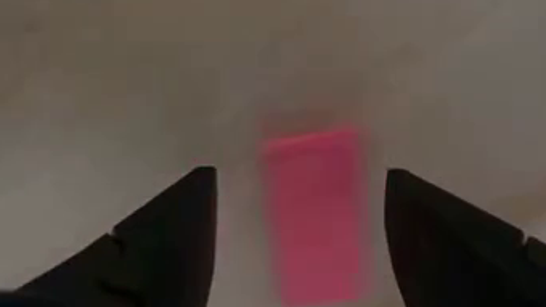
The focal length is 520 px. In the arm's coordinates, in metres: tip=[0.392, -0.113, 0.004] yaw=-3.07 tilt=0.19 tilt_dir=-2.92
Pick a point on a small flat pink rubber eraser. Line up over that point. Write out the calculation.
Small flat pink rubber eraser: pixel (315, 217)
Spot straight below the gripper: (291, 168)
Gap right in the image ≈ 0.007 m
Gap up in the image ≈ -0.015 m
Image right, in the arm's axes = (cos(yaw), sin(yaw)) = (cos(-3.07), sin(-3.07)) = (-0.997, -0.072)
Image up, in the arm's axes = (-sin(yaw), cos(yaw)) = (0.072, -0.997)
Move = gap right * image right + gap up * image up = 0.007 * (-0.997, -0.072) + (-0.015) * (0.072, -0.997) = (-0.008, 0.014) m
Goal = tip + move = (0.392, -0.113) + (-0.008, 0.014) = (0.384, -0.099) m
Length of the move = sqrt((-0.008)^2 + 0.014^2) = 0.016 m
Lined up to begin with (within 0.02 m)? 0.016 < 0.02, so yes
